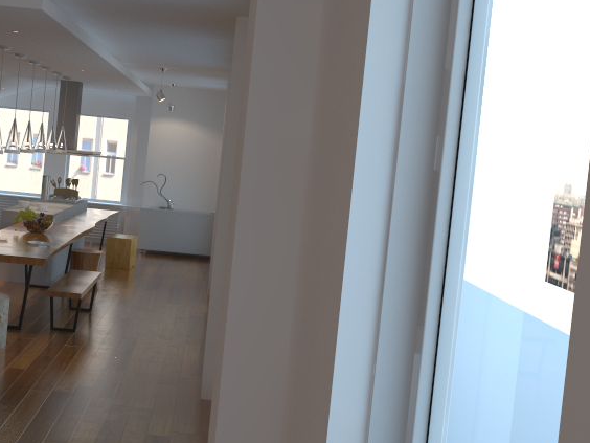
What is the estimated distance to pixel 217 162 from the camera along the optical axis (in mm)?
15072

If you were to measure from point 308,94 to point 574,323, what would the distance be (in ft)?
4.50

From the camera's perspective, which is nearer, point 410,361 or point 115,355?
point 410,361

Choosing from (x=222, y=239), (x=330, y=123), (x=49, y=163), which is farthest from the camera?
(x=49, y=163)

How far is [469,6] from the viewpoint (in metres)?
1.14

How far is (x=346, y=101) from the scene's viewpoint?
4.30ft

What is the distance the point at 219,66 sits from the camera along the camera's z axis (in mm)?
10443

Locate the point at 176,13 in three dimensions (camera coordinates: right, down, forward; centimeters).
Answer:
(-84, -148, 650)

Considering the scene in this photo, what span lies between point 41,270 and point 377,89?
10.0 meters

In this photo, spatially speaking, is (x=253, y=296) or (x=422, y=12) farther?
(x=253, y=296)

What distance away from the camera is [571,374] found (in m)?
0.45

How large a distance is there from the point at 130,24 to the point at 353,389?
657 centimetres

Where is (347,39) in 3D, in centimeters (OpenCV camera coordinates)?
(8, -27, 136)

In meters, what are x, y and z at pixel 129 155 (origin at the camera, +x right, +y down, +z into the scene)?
(-2.80, -1.11, 15.48)

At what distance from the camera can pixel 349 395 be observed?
1206 mm

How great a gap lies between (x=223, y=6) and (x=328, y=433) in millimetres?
5130

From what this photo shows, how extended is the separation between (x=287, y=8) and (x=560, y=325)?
3.70 feet

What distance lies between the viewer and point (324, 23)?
1.71 meters

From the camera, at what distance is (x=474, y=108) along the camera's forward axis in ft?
3.58

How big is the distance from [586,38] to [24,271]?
34.4 ft

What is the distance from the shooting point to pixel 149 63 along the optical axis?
10.9 m

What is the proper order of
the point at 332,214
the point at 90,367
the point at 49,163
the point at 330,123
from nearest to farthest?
the point at 332,214, the point at 330,123, the point at 90,367, the point at 49,163

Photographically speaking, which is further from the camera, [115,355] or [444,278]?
[115,355]
